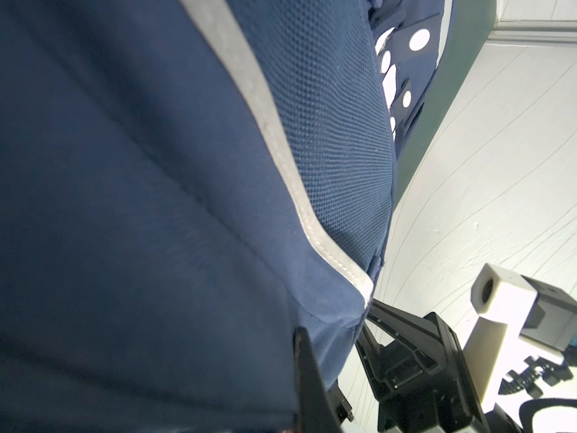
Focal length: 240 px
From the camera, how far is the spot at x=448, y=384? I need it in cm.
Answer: 19
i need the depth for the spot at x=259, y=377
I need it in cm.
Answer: 7
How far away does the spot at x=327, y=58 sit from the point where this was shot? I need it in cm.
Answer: 7
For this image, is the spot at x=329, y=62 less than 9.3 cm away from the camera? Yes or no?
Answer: Yes.
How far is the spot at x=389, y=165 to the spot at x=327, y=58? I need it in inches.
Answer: 3
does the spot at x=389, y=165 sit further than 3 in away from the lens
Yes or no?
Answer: Yes.
